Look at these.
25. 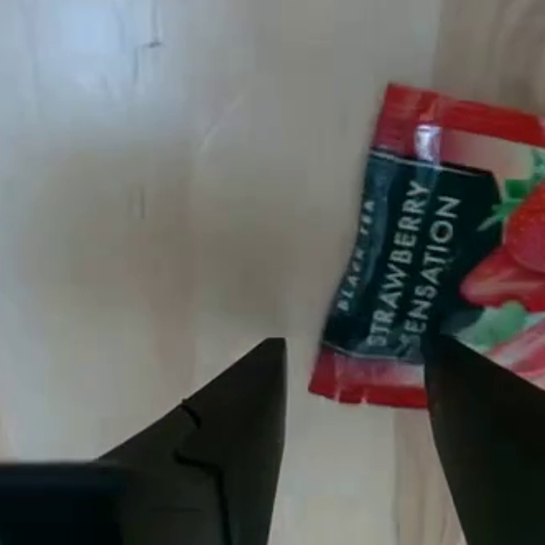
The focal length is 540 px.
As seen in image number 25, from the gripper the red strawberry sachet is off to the right.
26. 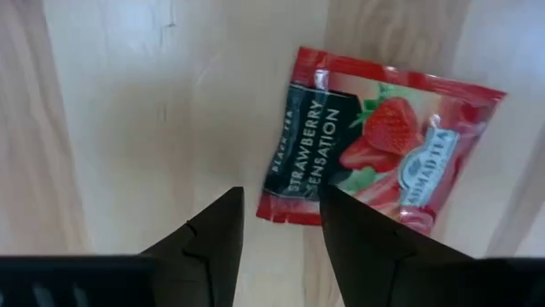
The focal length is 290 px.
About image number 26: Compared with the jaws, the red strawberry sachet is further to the right in the image.
